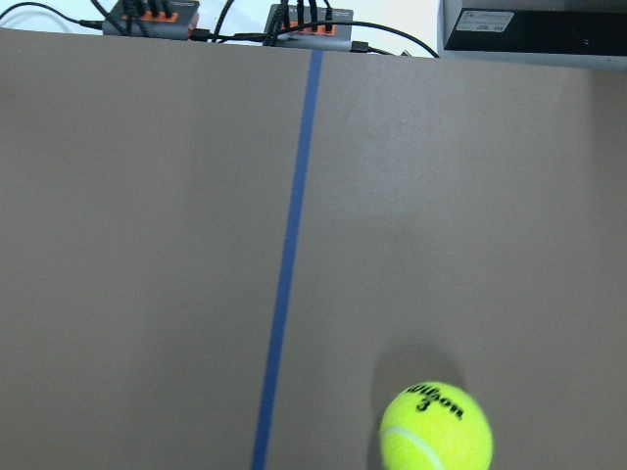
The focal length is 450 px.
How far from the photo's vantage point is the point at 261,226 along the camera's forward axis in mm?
319

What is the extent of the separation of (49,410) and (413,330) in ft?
0.80

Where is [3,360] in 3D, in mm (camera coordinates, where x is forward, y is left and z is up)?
(302, 208, -86)

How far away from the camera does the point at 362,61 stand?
13.66 inches

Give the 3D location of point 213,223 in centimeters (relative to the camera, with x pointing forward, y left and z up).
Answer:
(32.0, 7.1, 0.7)

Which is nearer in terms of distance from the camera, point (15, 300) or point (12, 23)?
point (15, 300)

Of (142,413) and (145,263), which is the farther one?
(145,263)

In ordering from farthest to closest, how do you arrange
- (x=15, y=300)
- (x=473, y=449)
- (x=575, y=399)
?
(x=15, y=300) > (x=575, y=399) > (x=473, y=449)

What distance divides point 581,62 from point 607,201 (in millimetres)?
187

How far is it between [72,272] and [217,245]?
103 millimetres

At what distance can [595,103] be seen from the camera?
33.3 centimetres

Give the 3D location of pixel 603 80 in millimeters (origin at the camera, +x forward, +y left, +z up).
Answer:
(337, -218, 114)

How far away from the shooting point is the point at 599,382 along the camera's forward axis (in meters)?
0.29

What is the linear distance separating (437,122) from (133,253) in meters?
0.24

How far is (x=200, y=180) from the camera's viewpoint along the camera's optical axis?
1.076 feet

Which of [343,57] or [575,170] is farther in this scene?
[343,57]

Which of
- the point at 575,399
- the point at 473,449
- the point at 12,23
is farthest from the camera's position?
the point at 12,23

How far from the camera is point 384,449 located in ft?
0.82

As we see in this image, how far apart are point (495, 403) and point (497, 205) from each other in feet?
0.43

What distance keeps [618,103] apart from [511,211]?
0.393ft

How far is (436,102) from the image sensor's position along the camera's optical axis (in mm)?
337

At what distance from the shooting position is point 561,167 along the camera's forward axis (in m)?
0.32

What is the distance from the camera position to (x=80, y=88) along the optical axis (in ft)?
1.14
